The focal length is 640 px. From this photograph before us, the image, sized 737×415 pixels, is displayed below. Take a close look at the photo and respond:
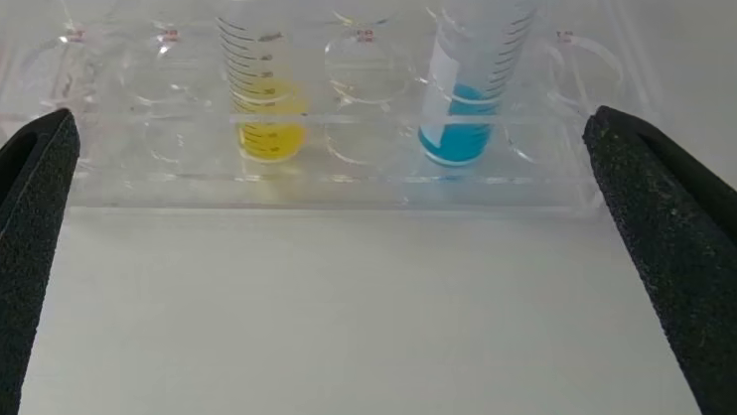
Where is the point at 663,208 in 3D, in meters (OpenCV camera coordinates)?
(0.043, 0.000, 0.100)

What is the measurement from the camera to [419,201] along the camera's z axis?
0.295 m

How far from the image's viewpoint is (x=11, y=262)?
3.21 inches

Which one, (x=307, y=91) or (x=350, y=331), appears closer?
(x=350, y=331)

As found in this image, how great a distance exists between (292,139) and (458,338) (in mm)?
105

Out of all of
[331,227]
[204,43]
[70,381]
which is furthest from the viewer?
[204,43]

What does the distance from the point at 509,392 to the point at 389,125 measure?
5.00 inches

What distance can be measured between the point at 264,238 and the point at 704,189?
0.205 m

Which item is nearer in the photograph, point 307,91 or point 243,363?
point 243,363

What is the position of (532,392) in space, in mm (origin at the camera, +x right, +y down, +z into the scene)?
(62, 70, 263)

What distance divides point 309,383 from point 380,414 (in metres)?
0.029

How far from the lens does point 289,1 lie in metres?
0.346

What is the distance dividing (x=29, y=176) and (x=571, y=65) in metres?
0.304

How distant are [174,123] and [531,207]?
17.0 cm

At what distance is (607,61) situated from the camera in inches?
13.60

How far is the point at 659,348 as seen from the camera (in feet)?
0.906

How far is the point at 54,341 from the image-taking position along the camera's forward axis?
248 millimetres

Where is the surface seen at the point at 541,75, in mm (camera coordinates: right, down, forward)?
(87, -67, 334)

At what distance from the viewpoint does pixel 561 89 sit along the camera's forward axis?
0.331m

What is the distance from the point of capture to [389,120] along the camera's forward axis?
31.0 centimetres

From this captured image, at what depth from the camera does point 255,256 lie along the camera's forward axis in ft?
0.903

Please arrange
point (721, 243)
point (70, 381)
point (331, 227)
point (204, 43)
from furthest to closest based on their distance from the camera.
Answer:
point (204, 43), point (331, 227), point (70, 381), point (721, 243)

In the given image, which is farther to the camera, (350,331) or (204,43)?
(204,43)
